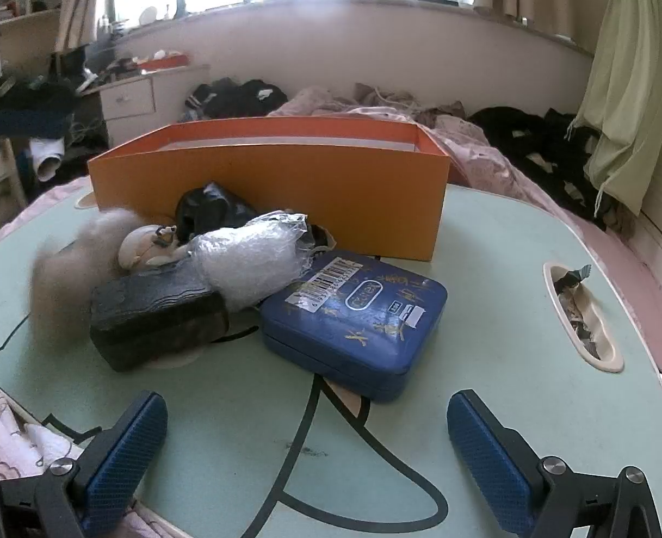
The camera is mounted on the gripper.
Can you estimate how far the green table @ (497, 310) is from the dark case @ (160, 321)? Roughly 17.2 cm.
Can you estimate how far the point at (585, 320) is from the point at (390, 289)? Roughly 14.4 cm.
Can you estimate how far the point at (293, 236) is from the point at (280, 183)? Roughly 6.1 cm.
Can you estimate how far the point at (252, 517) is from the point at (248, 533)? Roughly 0.6 cm.
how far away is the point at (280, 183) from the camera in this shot Roughly 18.8 cm.
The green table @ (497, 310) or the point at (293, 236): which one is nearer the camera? The point at (293, 236).
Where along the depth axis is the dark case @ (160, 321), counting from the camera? Roughly 12.0 cm.
